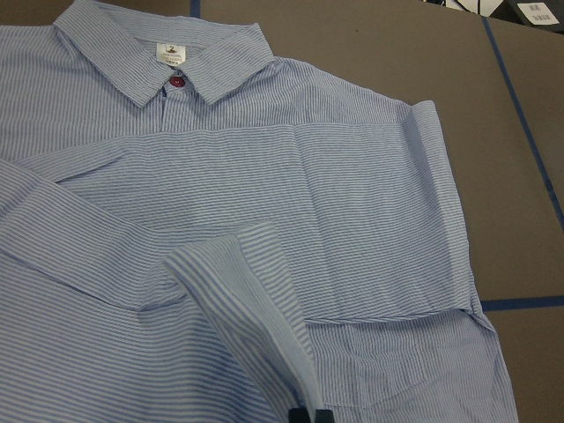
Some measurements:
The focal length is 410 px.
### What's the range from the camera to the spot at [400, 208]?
~38.6 centimetres

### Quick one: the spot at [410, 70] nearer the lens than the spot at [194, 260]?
no

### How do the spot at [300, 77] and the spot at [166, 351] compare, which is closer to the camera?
the spot at [166, 351]

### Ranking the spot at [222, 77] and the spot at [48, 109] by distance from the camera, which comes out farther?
the spot at [222, 77]

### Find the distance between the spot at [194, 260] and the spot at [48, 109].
~20.4 centimetres

